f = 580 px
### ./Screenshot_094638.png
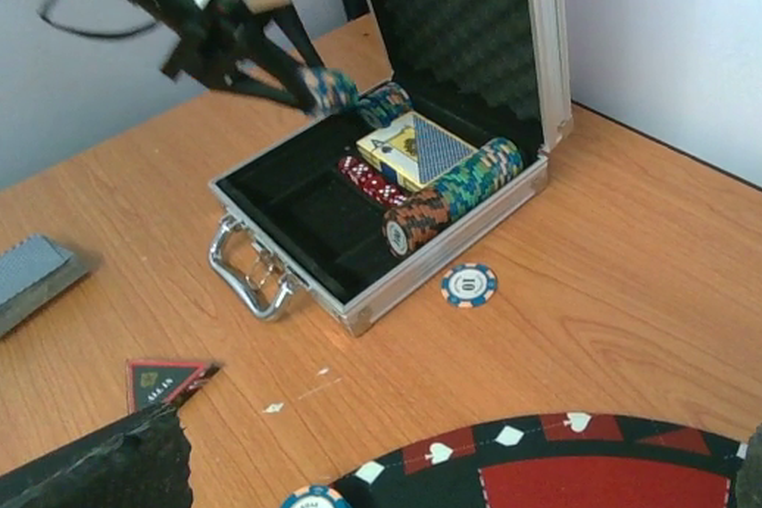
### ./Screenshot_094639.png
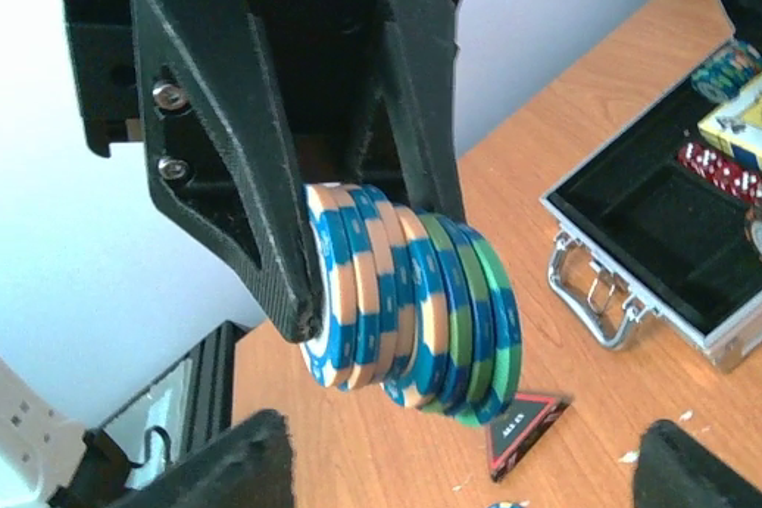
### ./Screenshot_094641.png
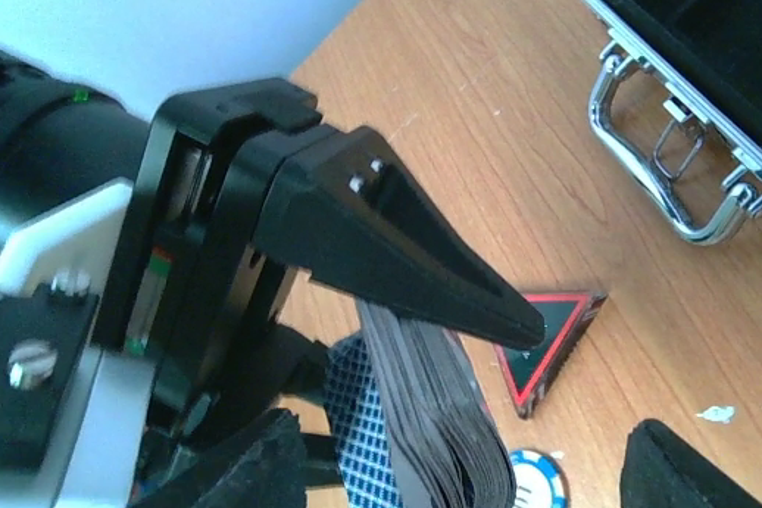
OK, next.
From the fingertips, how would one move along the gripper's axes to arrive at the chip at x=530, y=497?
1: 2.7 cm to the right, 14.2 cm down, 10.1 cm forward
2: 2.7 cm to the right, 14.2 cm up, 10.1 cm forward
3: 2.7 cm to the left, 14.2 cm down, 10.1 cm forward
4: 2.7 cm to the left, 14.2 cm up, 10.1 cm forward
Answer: 1
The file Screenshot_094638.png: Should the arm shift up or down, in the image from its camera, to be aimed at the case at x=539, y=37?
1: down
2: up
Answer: 2
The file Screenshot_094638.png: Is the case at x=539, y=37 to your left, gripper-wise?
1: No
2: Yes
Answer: 1
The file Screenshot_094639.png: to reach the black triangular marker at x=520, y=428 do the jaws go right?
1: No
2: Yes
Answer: 2
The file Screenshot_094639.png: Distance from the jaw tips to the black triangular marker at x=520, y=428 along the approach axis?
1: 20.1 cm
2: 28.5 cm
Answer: 1
